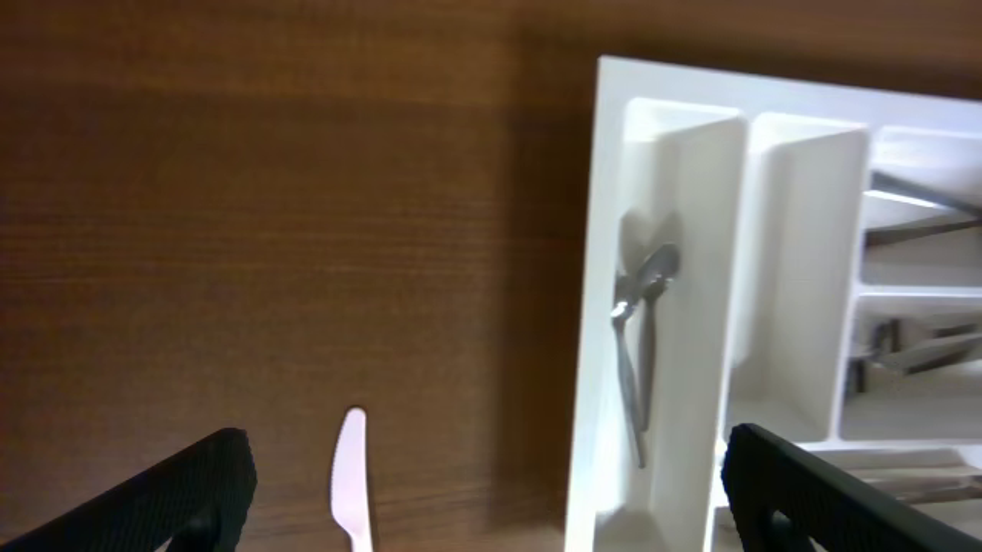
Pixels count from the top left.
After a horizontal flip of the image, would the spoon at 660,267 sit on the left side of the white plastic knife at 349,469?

yes

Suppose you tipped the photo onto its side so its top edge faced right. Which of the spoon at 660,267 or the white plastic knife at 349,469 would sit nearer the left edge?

the white plastic knife

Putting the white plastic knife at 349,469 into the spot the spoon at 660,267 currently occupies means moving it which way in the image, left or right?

right

